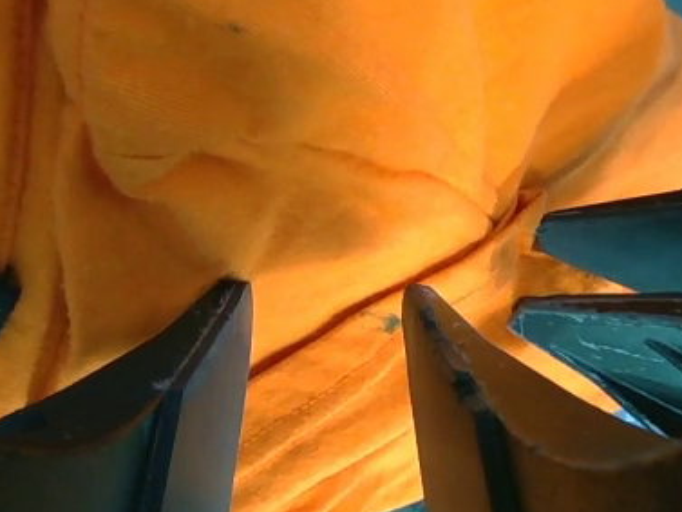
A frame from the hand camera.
Input: What's the camera depth reading for the orange cloth seen at [299, 35] (cm)? Just the number.
Output: 10.1
Input: What's the camera depth reading for the surface at [491, 447] (cm)? Just the number.
Output: 7.0
Input: What's the camera depth reading for the surface at [411, 55] (cm)? Just the number.
Output: 12.1
